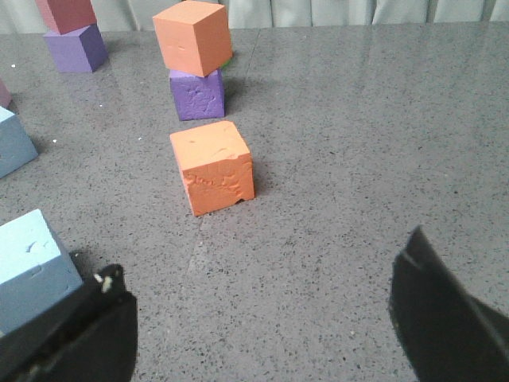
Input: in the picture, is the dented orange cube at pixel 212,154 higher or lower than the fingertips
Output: Higher
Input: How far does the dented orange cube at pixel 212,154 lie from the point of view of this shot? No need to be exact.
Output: 35 cm
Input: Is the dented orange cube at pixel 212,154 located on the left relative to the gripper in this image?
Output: Yes
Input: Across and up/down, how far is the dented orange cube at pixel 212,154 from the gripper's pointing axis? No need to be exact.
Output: Left by 4 cm / down by 3 cm
